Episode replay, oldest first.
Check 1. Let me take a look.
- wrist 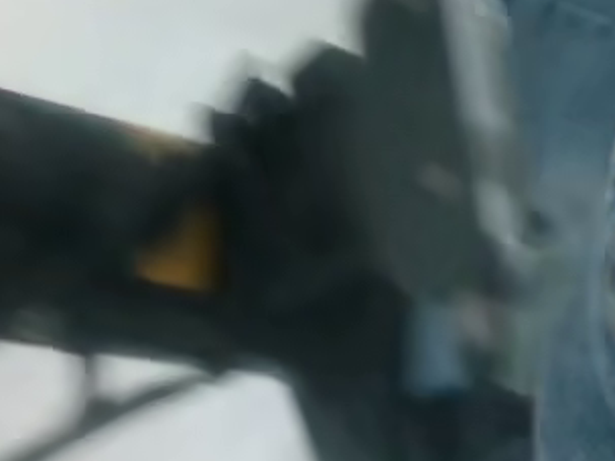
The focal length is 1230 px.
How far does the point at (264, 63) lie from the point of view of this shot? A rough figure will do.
0.58 m
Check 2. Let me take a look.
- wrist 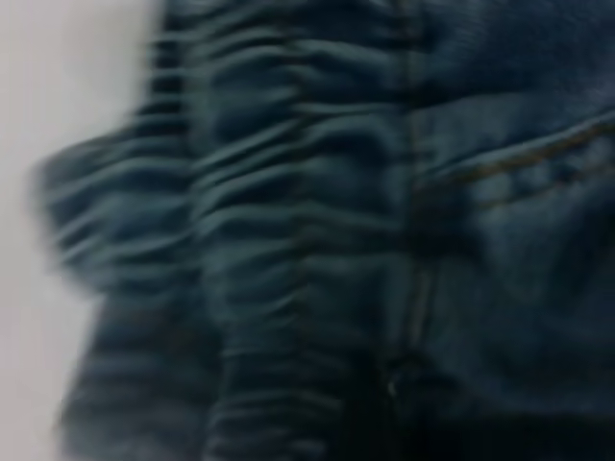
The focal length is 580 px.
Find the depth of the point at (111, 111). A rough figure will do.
0.17 m
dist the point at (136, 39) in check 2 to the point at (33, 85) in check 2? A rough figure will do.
0.04 m
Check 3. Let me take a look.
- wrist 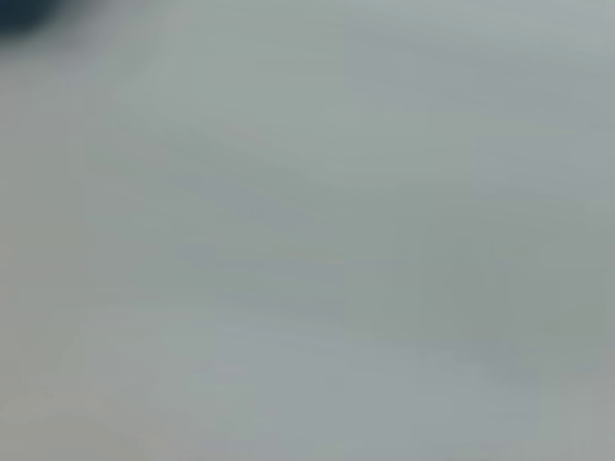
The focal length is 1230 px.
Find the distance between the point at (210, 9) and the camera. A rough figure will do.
0.46 m
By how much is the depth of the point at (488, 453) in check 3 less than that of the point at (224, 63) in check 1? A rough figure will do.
0.21 m
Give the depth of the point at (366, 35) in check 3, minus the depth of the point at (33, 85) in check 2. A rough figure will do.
0.28 m
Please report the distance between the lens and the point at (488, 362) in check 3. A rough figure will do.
0.40 m
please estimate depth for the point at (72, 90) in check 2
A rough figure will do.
0.17 m
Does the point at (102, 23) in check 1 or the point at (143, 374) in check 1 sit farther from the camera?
the point at (102, 23) in check 1
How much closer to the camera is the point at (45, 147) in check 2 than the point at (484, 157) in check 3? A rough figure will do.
0.25 m
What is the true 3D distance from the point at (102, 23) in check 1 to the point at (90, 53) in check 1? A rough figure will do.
0.02 m
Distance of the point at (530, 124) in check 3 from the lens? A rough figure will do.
0.44 m
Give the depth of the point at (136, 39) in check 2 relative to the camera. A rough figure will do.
0.16 m
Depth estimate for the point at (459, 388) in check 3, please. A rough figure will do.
0.40 m
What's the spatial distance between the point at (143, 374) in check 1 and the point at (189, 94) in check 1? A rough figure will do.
0.14 m
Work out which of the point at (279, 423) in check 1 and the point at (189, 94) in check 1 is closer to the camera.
the point at (279, 423) in check 1
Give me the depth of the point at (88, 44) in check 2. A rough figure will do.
0.17 m
